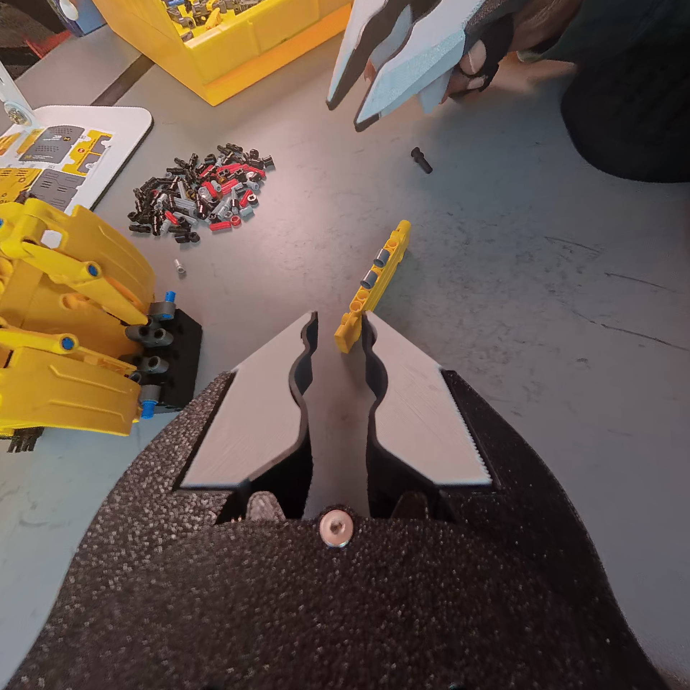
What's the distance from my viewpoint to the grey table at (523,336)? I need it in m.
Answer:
About 0.169 m.
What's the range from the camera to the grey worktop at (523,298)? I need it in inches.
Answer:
About 7.0 in.
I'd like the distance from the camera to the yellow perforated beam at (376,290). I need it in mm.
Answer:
About 172 mm.
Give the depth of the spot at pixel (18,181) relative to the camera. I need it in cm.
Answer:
About 25.4 cm.
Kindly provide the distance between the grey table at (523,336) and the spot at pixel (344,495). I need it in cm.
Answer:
About 13.4 cm.
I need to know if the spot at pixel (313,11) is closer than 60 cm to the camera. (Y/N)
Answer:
Y.
